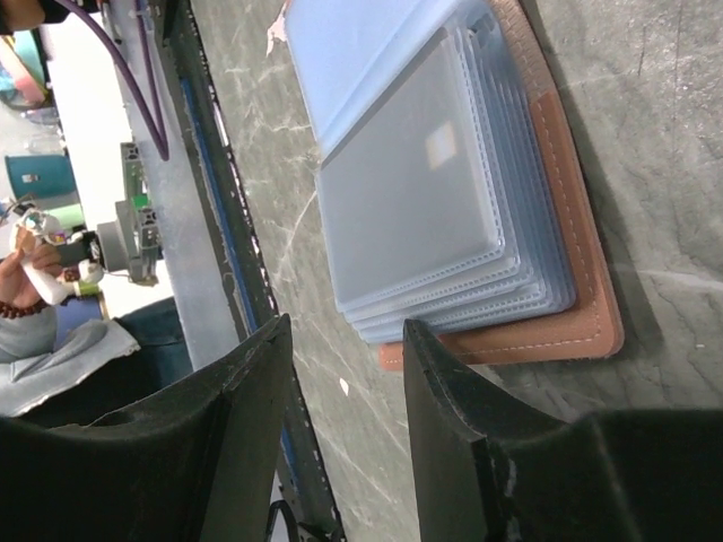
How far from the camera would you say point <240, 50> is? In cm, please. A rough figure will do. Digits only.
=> 28
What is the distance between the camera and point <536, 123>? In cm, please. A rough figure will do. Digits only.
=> 11
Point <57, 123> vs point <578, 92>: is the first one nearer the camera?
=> nope
